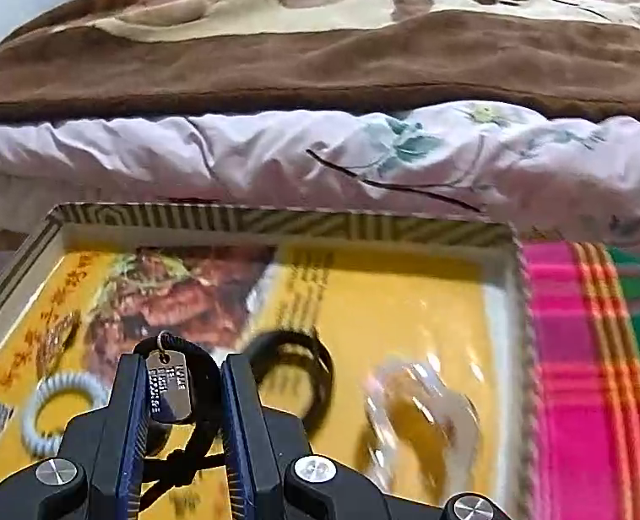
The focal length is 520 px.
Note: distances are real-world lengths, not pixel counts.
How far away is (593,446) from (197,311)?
0.796 ft

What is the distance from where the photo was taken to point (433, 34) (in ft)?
2.40

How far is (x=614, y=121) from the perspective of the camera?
0.52 m

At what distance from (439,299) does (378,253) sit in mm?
50

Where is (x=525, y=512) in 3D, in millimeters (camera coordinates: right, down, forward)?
(88, 98, 179)

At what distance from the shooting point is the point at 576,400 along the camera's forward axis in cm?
24.8

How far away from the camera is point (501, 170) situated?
1.660ft

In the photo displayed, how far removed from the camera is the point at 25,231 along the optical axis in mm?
668

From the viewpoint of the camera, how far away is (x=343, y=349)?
0.28m

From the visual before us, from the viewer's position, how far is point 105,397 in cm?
25.5

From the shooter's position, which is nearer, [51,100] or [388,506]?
[388,506]

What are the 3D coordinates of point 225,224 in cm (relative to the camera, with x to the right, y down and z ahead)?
(-6.2, -2.4, 34.1)

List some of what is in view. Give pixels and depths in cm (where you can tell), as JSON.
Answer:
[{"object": "metal tag", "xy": [168, 392], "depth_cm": 11.4}, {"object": "pale blue bead bracelet", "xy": [61, 408]}]

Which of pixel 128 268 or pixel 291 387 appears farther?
pixel 128 268

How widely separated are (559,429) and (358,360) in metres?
0.12

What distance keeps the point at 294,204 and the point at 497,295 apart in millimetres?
306

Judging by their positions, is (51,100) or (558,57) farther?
(558,57)

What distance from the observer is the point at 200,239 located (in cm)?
35.3
